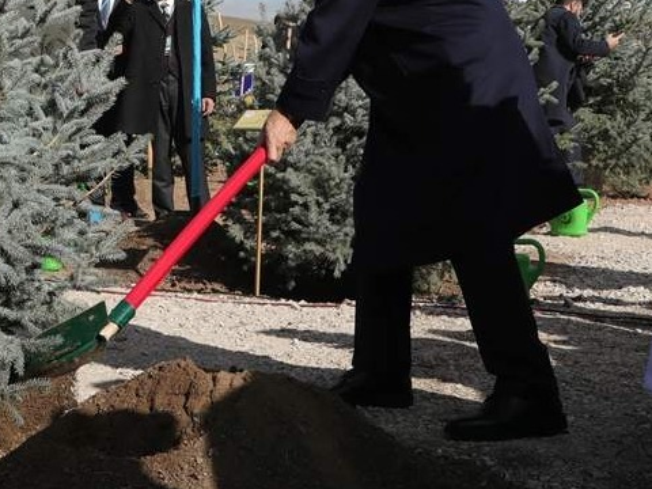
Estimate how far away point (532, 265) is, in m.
6.705
